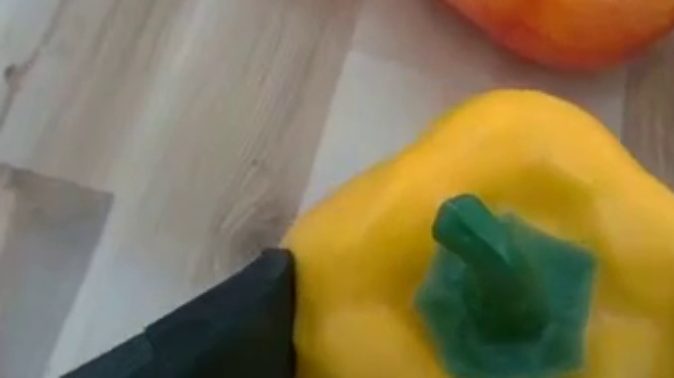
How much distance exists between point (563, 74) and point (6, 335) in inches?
6.40

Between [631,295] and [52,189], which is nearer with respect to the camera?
[631,295]

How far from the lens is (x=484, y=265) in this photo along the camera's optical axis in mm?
86

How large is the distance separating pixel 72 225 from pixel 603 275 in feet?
0.413

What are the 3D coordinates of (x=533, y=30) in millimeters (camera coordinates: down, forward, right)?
(-40, 158, 50)

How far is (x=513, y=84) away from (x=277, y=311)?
0.409 feet

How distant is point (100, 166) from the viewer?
17.1 centimetres

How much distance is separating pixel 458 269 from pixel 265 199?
0.090 meters

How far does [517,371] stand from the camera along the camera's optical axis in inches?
3.49

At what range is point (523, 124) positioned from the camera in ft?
0.334

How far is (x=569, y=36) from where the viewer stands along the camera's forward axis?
15.5cm

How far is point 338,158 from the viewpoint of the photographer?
178 millimetres

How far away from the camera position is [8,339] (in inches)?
6.20

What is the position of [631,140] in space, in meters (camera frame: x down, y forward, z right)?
(-0.015, 0.188, 0.091)

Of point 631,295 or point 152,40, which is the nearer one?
point 631,295

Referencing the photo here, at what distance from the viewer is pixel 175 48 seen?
18.2cm

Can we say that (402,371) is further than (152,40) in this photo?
No

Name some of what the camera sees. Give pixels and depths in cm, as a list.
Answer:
- green stem (490, 257): 8.5 cm
